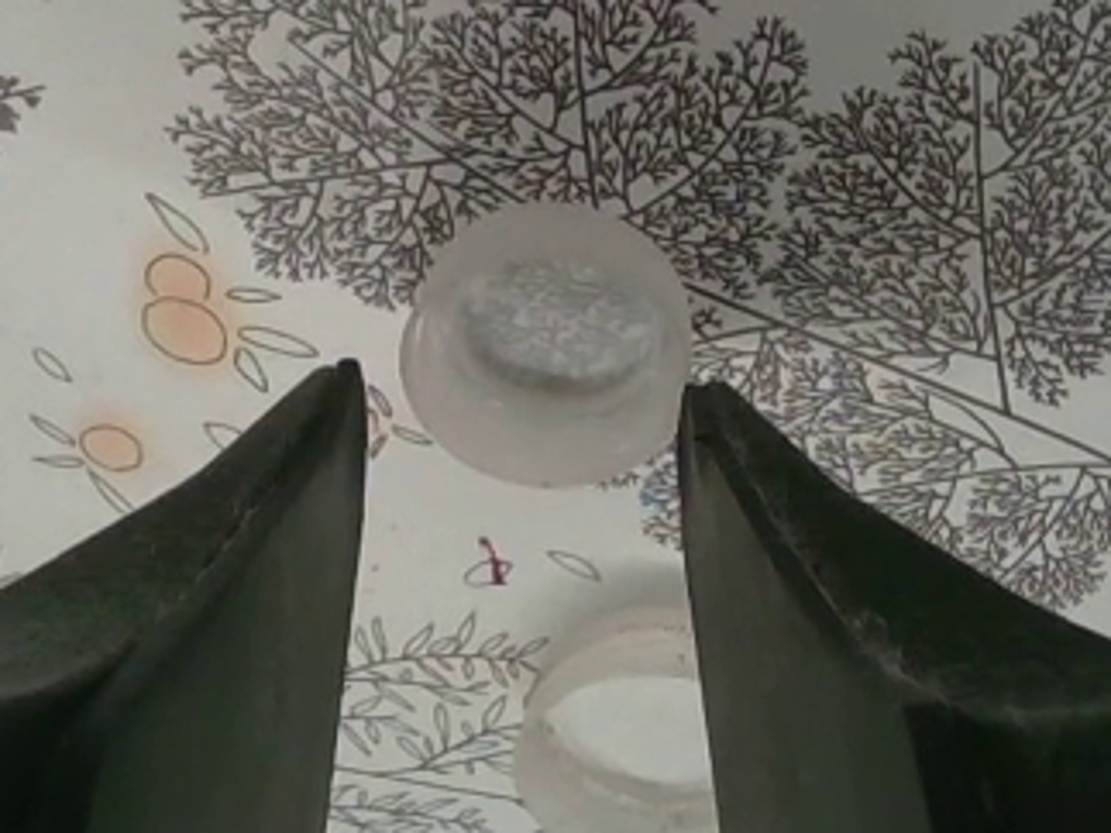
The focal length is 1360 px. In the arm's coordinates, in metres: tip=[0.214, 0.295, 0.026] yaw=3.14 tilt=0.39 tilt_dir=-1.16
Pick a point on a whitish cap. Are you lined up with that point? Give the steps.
Whitish cap: at (538, 339)
Where the gripper would land: (544, 330)
Error right in the image ≈ -0.001 m
Error up in the image ≈ -0.001 m
Image right, in the arm's axes = (cos(yaw), sin(yaw)) = (cos(3.14), sin(3.14)) = (-1.000, 0.002)
Image up, in the arm's axes = (-sin(yaw), cos(yaw)) = (-0.002, -1.000)
Move = error right × image right + error up × image up = -0.001 × (-1.000, 0.002) + (-0.001) × (-0.002, -1.000) = (0.001, 0.001) m
Target = tip + move = (0.214, 0.295) + (0.001, 0.001) = (0.215, 0.296) m
Distance to move = √(0.001² + 0.001²) = 0.001 m
Lined up (within 0.02 m)? 0.001 < 0.02, so yes
